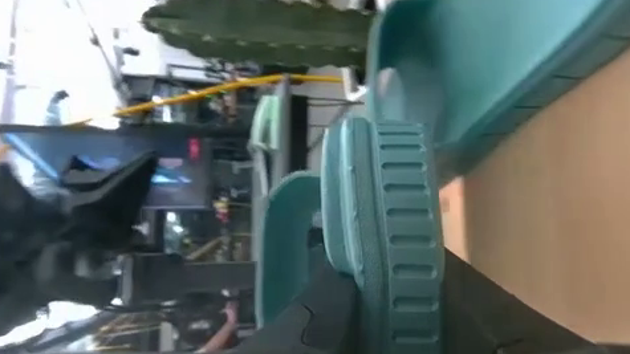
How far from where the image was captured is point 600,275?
16.8 centimetres

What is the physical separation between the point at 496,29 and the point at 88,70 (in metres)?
5.530

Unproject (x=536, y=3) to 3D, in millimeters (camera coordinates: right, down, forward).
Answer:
(91, -71, 170)

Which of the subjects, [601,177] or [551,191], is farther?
[551,191]

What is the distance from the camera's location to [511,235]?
0.224 meters

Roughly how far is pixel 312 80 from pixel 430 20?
818mm

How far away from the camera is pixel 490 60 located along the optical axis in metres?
0.204

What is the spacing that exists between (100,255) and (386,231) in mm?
355

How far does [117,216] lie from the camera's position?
39.4 cm

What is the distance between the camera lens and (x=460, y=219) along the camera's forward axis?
0.274m

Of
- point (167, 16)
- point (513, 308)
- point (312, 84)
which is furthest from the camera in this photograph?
point (312, 84)

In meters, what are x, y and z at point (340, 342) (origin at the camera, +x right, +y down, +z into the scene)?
(0.004, 0.024, 0.061)

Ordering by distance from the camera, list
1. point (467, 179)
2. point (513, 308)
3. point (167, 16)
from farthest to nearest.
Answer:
point (167, 16)
point (467, 179)
point (513, 308)

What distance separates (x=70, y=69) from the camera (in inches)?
191.86

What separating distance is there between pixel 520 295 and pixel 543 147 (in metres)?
0.077

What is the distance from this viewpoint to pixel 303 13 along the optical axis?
461 millimetres

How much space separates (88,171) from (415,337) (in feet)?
1.381

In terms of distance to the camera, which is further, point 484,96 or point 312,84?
point 312,84

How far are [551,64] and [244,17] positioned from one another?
341 mm

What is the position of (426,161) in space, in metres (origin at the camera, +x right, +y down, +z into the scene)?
(0.026, -0.004, 0.097)

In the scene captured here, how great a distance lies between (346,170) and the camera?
9.8cm

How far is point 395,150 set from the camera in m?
0.099

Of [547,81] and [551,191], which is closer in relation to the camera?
[547,81]
